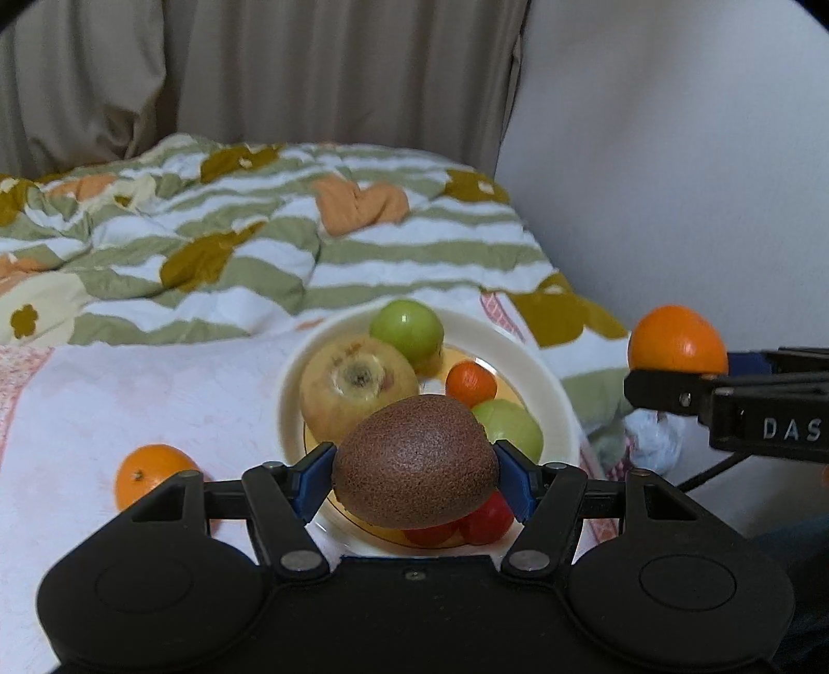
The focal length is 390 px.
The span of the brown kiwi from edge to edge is 6cm.
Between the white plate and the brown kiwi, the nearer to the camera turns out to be the brown kiwi.
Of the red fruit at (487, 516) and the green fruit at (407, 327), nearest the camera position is the red fruit.
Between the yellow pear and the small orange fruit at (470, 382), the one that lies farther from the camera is the small orange fruit.
